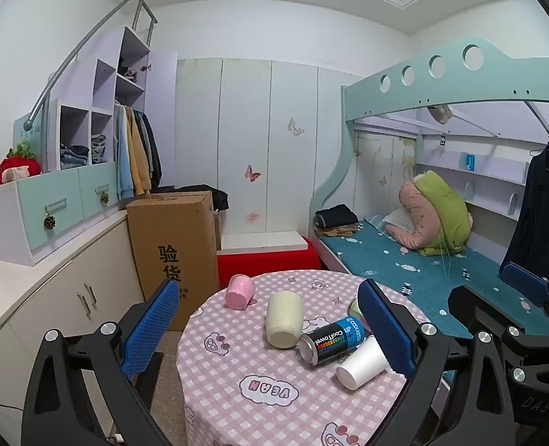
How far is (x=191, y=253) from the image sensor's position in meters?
1.14

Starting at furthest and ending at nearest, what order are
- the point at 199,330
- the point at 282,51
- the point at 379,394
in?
the point at 282,51 → the point at 199,330 → the point at 379,394

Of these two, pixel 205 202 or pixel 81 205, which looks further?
pixel 205 202

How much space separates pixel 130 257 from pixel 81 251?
44.6cm

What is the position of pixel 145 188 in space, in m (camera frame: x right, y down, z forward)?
(-0.782, -0.205, 1.228)

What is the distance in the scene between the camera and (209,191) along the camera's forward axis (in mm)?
1379

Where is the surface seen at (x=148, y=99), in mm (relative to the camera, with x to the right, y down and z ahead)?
(-957, -934, 1374)

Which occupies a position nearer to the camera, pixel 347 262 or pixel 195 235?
pixel 195 235

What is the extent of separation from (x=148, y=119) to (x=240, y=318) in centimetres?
162.4

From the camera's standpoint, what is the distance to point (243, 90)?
158.6 centimetres

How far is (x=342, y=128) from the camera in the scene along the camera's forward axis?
181.6cm

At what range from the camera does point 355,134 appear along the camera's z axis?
72.45 inches

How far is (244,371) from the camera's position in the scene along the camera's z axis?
0.34 meters

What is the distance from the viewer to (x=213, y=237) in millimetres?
1339

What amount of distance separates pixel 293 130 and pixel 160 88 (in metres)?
1.13

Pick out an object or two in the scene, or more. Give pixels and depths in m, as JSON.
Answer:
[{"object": "pink cup", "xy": [240, 291], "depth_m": 0.512}, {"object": "red stool", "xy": [268, 263], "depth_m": 1.616}, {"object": "white paper cup", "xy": [362, 364], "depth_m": 0.294}, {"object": "blue mattress", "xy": [437, 271], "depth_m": 1.146}, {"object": "cream cup", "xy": [285, 319], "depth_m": 0.400}, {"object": "cardboard box", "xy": [175, 252], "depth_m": 1.122}]

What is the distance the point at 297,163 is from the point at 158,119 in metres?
1.17

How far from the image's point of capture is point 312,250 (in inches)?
67.25
